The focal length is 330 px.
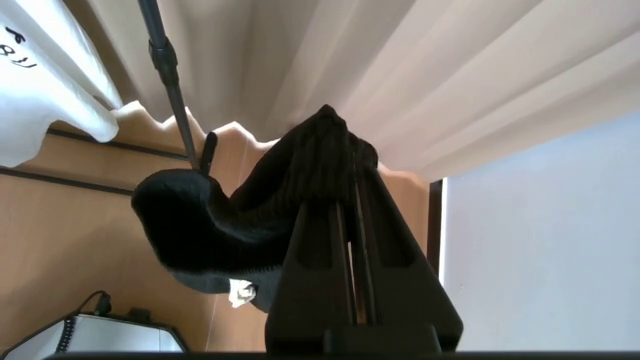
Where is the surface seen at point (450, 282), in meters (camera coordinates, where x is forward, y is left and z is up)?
(1.238, -0.515, -0.403)

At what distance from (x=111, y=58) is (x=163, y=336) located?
71.3 centimetres

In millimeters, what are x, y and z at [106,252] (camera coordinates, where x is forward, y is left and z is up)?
(1059, 695, -247)

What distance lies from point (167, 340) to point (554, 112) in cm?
118.9

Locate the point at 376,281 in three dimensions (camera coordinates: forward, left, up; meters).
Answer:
(0.079, -0.015, -0.025)

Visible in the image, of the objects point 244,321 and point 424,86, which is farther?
point 244,321

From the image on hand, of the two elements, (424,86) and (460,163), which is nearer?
(424,86)

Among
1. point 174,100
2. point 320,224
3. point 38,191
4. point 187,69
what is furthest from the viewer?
point 38,191

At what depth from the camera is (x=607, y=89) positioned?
740 millimetres

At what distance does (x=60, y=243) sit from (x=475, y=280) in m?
1.392

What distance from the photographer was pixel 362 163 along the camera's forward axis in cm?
11.7

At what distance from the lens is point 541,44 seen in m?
0.639

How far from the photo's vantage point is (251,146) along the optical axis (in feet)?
4.193

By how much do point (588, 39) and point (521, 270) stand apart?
2.153 feet

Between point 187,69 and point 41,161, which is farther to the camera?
point 41,161

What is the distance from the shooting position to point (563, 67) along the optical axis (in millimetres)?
696

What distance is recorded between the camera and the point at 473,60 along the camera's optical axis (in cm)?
70.4

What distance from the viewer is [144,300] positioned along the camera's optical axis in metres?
1.053

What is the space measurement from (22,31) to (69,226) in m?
0.751

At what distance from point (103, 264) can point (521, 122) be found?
4.496 ft

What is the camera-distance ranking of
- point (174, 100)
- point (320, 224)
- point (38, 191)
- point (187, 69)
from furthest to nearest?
1. point (38, 191)
2. point (187, 69)
3. point (174, 100)
4. point (320, 224)

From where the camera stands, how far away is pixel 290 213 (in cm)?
11.7

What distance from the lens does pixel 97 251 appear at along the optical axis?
3.454 feet
